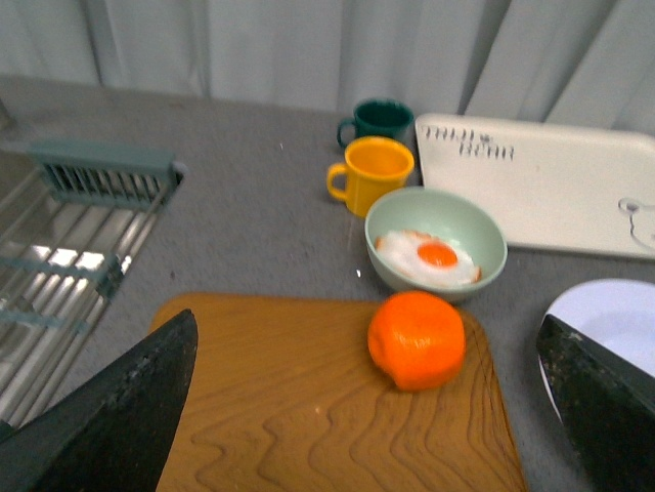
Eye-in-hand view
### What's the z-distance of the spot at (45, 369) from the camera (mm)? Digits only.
359

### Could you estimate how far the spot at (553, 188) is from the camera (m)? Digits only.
0.541

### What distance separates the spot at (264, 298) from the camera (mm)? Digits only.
379

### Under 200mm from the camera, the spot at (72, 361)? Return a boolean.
False

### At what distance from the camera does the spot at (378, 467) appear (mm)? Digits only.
282

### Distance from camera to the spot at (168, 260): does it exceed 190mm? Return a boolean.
True

